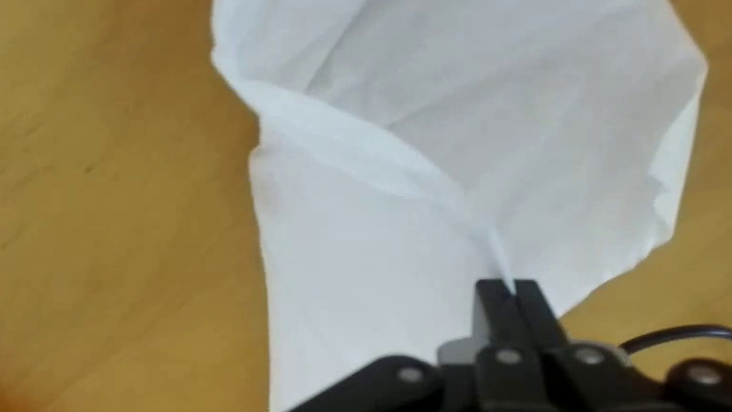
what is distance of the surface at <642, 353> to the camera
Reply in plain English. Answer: The surface at <642, 353> has a depth from the camera of 10.9 inches.
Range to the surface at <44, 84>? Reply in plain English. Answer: The surface at <44, 84> appears at a camera distance of 8.2 inches.
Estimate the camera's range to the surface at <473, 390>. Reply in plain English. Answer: From the viewpoint of this photo, the surface at <473, 390> is 4.6 inches away.
